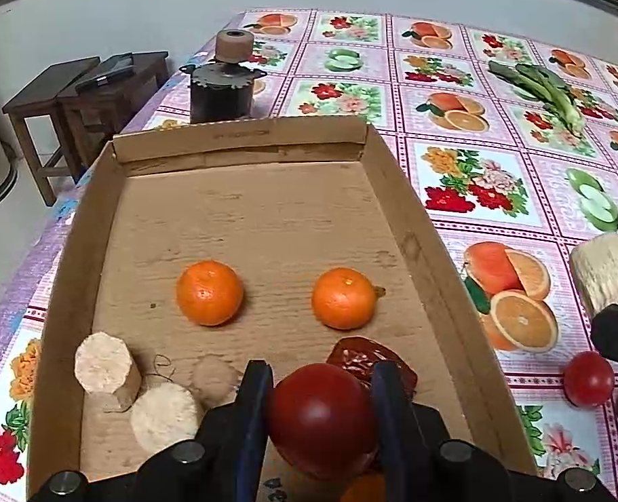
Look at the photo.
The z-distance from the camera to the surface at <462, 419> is 7.4 inches.
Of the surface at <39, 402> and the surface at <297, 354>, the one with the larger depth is the surface at <297, 354>.
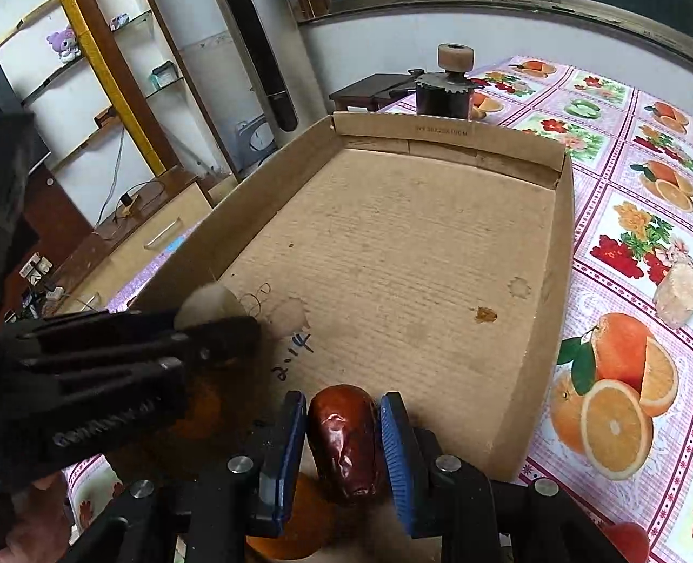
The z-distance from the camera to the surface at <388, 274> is 7.4 inches.
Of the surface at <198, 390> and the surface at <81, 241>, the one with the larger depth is the surface at <81, 241>.
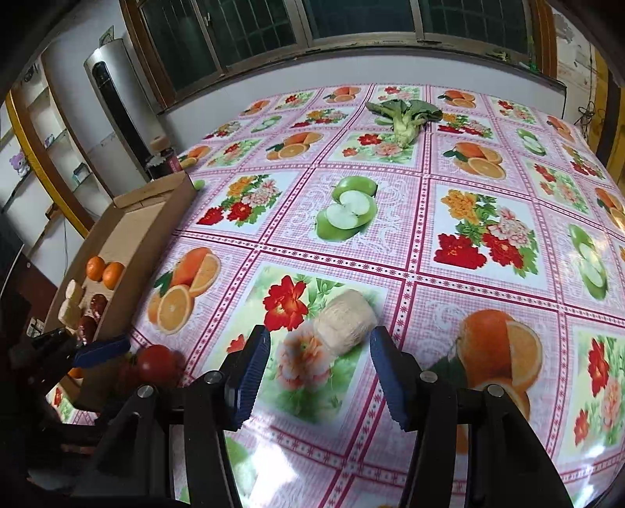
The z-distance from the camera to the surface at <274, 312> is 6.3 inches.
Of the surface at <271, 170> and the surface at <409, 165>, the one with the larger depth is the surface at <271, 170>.
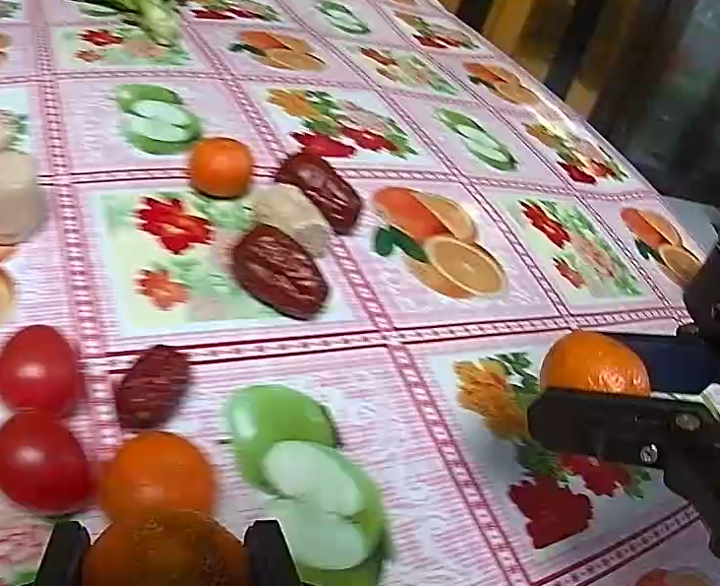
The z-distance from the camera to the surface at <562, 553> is 8.1 inches.
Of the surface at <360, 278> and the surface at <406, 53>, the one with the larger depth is the surface at <406, 53>.
